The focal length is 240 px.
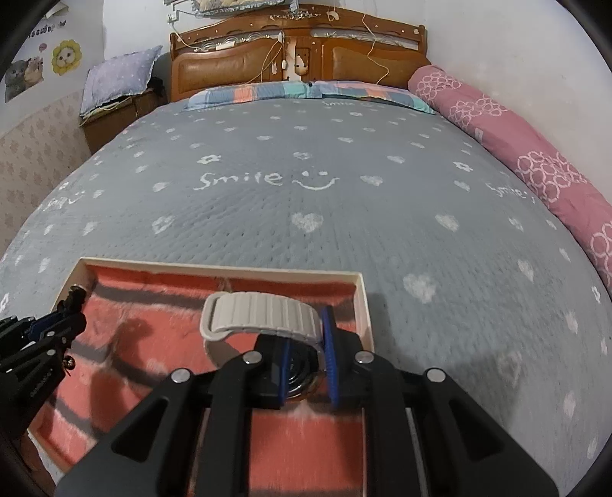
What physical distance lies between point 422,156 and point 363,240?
35.7 cm

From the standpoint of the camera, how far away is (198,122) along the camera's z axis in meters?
0.702

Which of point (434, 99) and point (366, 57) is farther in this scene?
point (366, 57)

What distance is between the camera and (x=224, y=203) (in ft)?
1.042

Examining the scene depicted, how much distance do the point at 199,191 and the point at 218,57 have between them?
138.5 centimetres

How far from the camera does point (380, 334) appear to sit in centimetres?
18.8

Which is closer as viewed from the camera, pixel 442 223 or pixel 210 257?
pixel 210 257

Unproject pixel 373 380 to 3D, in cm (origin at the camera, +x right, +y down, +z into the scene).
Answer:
(2.1, 4.0, 6.4)

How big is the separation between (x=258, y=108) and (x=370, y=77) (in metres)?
0.861

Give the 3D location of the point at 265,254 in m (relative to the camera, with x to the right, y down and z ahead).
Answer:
(-0.043, 0.003, 0.249)

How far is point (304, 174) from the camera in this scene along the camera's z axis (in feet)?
1.254

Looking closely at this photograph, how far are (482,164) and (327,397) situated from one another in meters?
0.688

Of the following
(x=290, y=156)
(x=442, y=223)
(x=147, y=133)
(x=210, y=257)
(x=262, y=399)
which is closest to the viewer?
(x=262, y=399)

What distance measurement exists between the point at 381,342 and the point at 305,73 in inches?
60.03

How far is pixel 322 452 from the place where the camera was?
117 millimetres

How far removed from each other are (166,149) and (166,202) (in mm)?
313

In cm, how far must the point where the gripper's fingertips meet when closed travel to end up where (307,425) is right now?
8.6

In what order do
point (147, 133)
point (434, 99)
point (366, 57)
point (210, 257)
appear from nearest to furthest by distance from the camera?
1. point (210, 257)
2. point (147, 133)
3. point (434, 99)
4. point (366, 57)

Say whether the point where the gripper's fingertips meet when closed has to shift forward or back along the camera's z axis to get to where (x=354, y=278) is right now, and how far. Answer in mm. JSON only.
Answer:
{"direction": "forward", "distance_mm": 59}

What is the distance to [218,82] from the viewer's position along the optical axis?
3.658 feet

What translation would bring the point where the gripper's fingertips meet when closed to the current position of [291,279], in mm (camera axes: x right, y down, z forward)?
(-13, -14, 63)

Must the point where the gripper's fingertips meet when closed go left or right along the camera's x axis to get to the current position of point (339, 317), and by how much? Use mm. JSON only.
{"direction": "right", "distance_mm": 27}

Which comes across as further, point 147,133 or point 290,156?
point 147,133

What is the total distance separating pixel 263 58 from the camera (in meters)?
1.066

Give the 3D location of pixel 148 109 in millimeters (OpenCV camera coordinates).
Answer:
(-1049, -944, 1090)

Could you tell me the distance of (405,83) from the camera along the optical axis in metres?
1.114

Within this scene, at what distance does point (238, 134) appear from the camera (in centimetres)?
55.2
